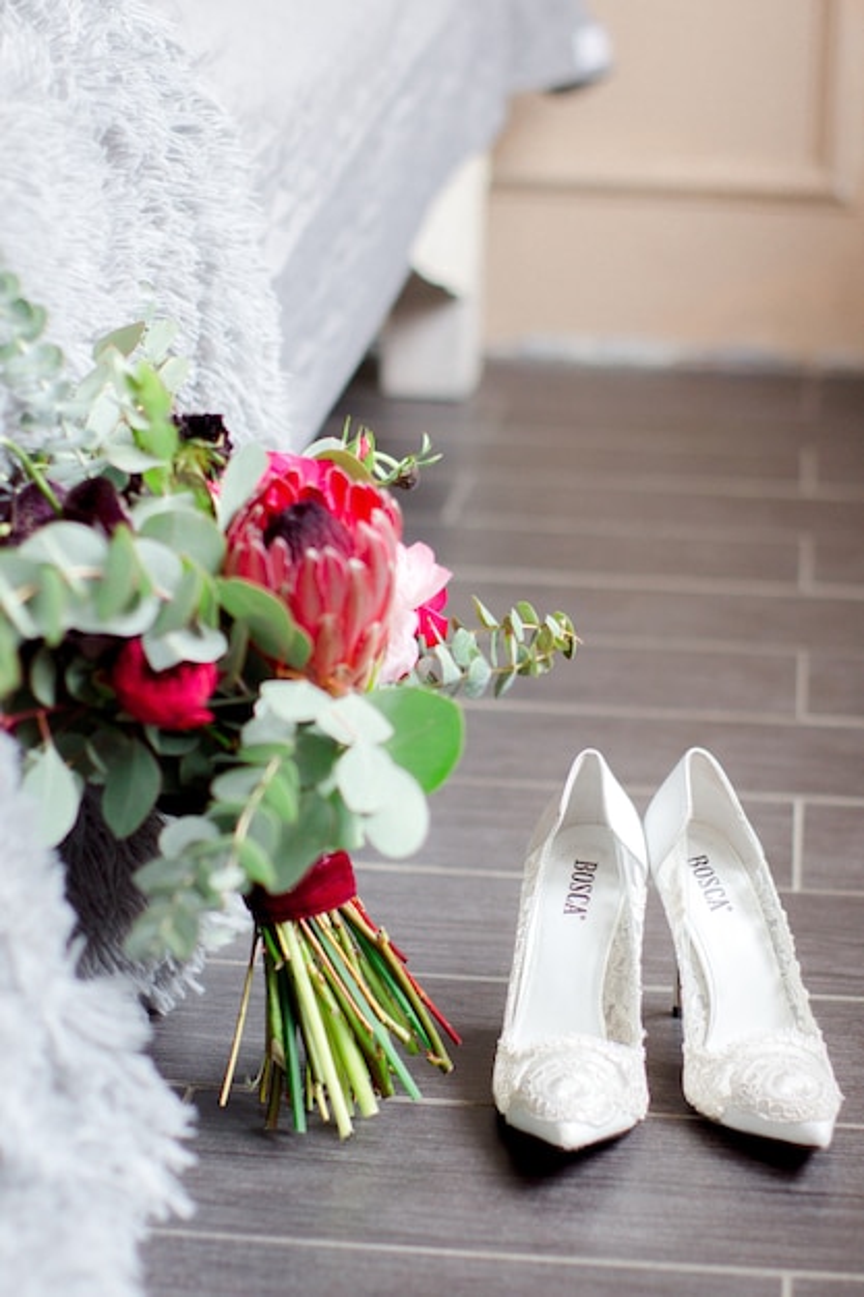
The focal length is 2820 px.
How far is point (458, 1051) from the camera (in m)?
1.556
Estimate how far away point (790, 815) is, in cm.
187.9
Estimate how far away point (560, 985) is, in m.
1.541
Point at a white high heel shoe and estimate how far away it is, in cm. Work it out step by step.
Pixel: (577, 970)
Edge pixels: (564, 1144), (593, 751)
Span in the image = sqrt((593 - 564)^2 + (1144 - 751)^2) = 394 px
Real span ≈ 21.6 cm
Depth = focal length * real span / span in the image = 2820 * 21.6 / 394 = 154.6 cm
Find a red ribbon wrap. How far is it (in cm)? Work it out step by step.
Pixel: (307, 891)
Edge pixels: (253, 914), (353, 873)
Span in the image = sqrt((353 - 253)^2 + (914 - 873)^2) = 108 px
Real span ≈ 5.4 cm
Depth = focal length * real span / span in the image = 2820 * 5.4 / 108 = 141.0 cm
